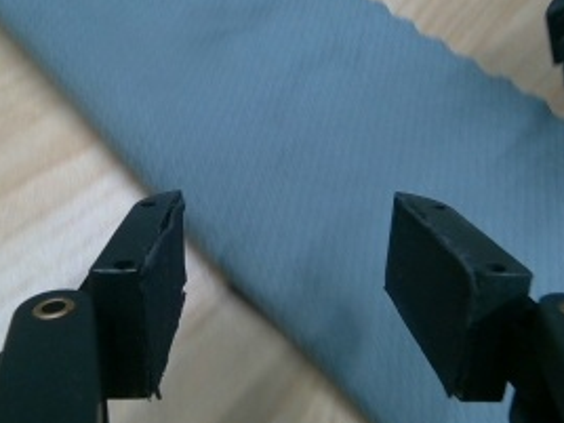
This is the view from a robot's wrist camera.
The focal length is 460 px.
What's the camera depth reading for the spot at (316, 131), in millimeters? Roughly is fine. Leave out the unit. 150
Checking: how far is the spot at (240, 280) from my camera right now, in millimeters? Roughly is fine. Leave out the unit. 124
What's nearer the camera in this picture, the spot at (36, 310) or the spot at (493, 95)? spot at (36, 310)
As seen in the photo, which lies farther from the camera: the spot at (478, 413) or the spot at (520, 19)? spot at (520, 19)
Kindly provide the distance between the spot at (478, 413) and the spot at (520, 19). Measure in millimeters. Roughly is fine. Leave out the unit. 163
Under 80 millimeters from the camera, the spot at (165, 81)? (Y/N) N.
